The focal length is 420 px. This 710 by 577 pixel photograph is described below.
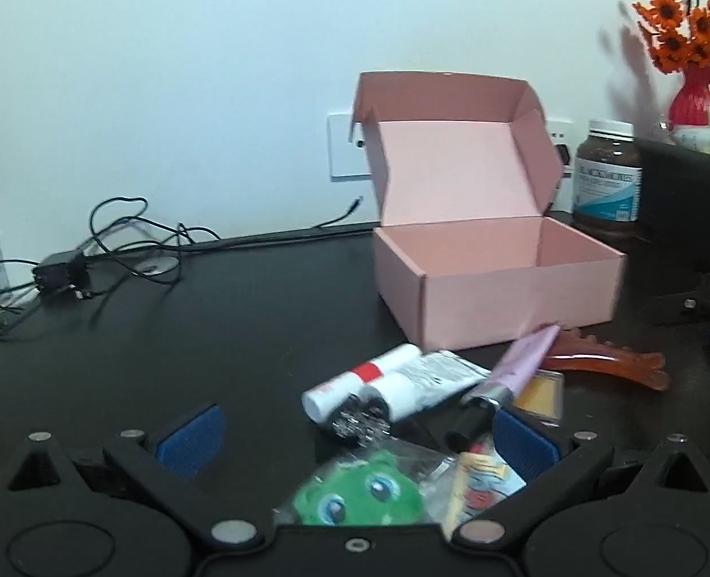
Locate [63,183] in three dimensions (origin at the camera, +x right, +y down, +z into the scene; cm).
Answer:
(-42.9, -16.0, 50.6)

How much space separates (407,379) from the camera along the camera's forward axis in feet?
0.751

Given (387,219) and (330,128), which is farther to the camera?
(330,128)

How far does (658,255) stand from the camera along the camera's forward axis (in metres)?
0.463

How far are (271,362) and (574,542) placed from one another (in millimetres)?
256

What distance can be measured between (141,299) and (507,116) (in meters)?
0.422

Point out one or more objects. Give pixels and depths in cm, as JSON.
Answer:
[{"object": "pink box", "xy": [494, 284], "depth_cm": 26.8}, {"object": "amber hair clip", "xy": [607, 363], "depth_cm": 24.3}, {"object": "green plush", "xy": [360, 497], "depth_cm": 15.0}, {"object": "purple tube", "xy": [519, 369], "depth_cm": 22.4}]

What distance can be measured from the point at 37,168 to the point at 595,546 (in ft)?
2.329

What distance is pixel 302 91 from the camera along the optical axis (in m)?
0.540

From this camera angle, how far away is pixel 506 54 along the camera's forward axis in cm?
56.9

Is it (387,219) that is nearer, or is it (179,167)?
(387,219)

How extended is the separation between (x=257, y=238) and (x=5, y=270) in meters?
0.428

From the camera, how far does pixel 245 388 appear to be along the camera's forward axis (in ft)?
0.853

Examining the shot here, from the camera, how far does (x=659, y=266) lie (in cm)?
43.0

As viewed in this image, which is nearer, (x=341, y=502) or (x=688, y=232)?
(x=341, y=502)

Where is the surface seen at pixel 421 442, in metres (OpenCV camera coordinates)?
(0.034, 0.079, 0.206)

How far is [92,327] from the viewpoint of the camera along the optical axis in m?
0.343

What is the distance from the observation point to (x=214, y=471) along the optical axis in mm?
194
